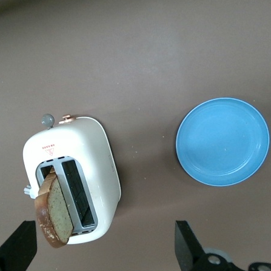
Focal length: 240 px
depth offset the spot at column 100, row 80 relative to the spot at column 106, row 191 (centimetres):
10
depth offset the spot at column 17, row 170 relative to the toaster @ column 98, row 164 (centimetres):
16
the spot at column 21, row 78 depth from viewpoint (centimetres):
54
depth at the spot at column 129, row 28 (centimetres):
51
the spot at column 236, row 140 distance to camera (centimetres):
54
